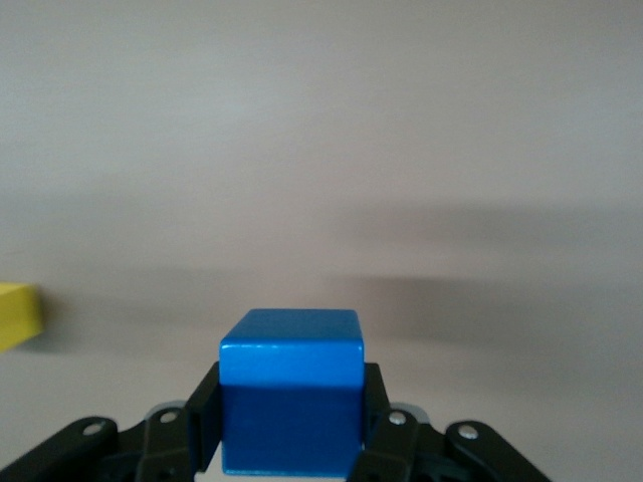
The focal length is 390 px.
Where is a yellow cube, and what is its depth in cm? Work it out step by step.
Pixel: (19, 314)
Opposite edges: (23, 283), (23, 342)
Apparent size = 342 - 283 = 59 px
True size ≈ 5.3 cm
Depth = focal length * true size / apparent size = 390 * 5.3 / 59 = 35.0 cm
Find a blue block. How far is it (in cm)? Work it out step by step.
Pixel: (292, 403)
Opposite edges: (222, 393), (362, 393)
Apparent size = 362 - 222 = 140 px
True size ≈ 4.9 cm
Depth = focal length * true size / apparent size = 390 * 4.9 / 140 = 13.7 cm
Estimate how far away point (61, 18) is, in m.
0.302
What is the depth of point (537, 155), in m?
0.285
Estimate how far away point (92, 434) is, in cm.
10.4
